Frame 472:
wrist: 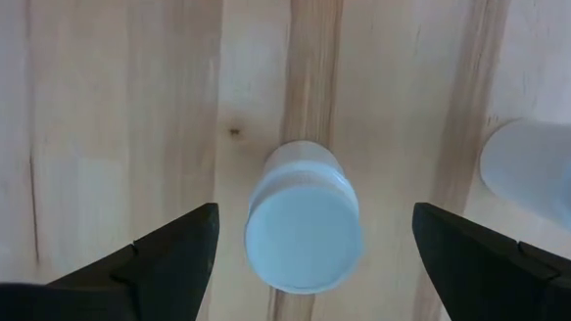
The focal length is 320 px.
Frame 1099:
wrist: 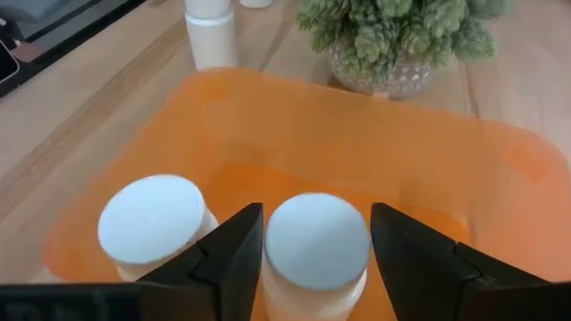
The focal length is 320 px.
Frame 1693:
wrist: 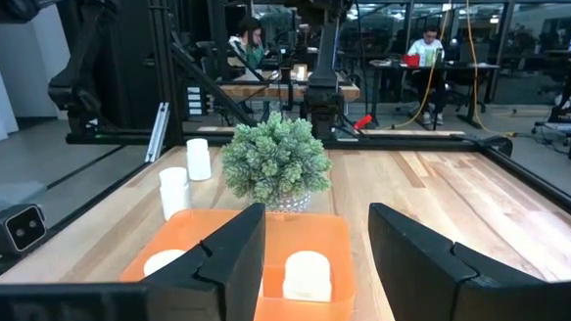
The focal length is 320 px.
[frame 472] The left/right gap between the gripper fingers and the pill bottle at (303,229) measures 8 millimetres left.
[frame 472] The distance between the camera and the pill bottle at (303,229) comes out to 91 millimetres.
